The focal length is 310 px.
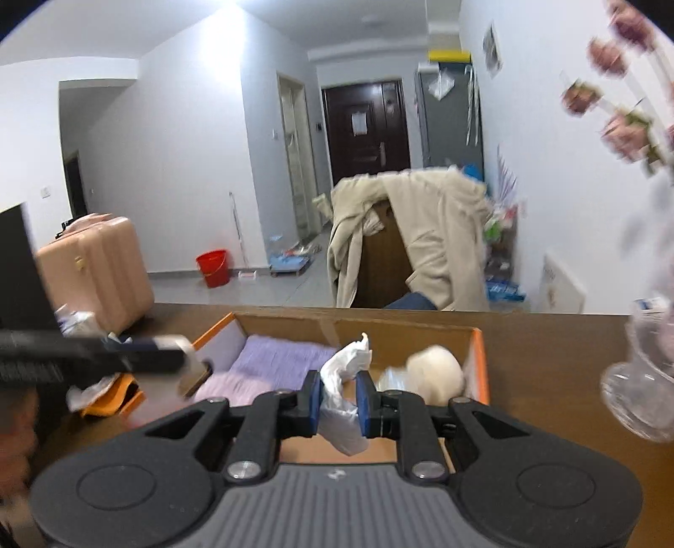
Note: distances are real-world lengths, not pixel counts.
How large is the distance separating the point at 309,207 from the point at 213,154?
5.407 feet

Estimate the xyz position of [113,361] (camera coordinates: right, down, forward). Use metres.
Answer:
(-0.108, 0.027, 0.120)

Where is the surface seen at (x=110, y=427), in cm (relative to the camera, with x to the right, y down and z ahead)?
(-31.1, 16.8, 31.9)

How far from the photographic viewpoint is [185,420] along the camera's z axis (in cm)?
7.7

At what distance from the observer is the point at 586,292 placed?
773mm

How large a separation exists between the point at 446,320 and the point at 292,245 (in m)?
3.043

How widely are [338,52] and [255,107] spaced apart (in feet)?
6.697

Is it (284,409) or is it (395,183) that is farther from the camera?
(395,183)

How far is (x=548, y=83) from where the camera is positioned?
2.587 ft

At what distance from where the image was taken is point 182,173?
2619 millimetres

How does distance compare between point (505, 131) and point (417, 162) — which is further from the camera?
point (417, 162)

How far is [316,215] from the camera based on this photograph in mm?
4116

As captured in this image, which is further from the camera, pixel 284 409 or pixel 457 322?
pixel 457 322

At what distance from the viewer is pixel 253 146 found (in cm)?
247.0

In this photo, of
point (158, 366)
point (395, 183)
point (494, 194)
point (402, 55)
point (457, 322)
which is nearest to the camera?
point (158, 366)

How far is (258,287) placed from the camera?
2.712 meters

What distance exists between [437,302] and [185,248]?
9.506 ft

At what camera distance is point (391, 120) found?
3.870 meters

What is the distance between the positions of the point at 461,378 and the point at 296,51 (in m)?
4.428

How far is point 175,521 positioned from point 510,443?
68mm

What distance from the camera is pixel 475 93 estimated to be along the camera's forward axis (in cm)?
206.7

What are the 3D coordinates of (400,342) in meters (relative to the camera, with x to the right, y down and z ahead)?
(0.072, 0.045, 0.363)

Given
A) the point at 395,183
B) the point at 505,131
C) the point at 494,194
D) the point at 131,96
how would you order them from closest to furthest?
1. the point at 395,183
2. the point at 505,131
3. the point at 494,194
4. the point at 131,96
